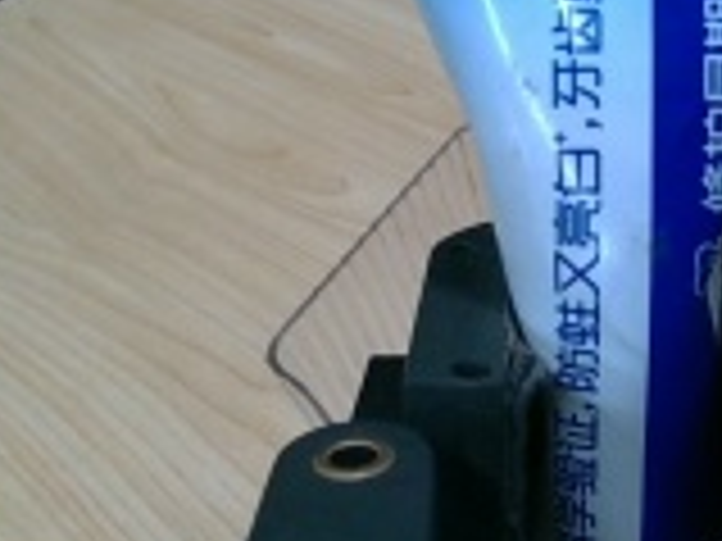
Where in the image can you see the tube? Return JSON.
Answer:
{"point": [637, 184]}
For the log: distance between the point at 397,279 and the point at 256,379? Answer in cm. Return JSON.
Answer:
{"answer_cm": 12.6}
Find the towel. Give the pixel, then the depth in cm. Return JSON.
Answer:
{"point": null, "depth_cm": null}
